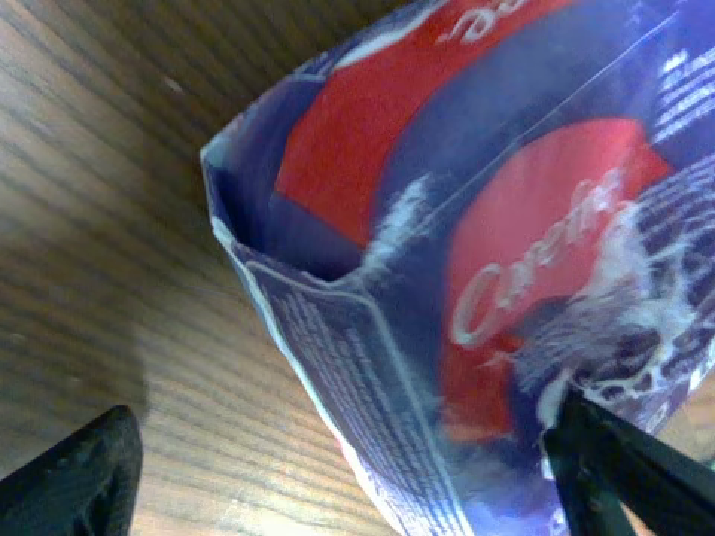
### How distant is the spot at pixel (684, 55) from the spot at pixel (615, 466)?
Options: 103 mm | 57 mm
57 mm

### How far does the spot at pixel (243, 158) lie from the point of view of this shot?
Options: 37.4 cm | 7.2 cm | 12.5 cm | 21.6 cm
7.2 cm

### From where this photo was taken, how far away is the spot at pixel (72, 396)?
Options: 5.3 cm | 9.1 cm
9.1 cm

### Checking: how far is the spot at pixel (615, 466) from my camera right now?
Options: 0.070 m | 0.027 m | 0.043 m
0.070 m

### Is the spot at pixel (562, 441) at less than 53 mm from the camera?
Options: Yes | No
No

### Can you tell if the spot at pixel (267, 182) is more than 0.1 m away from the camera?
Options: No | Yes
No

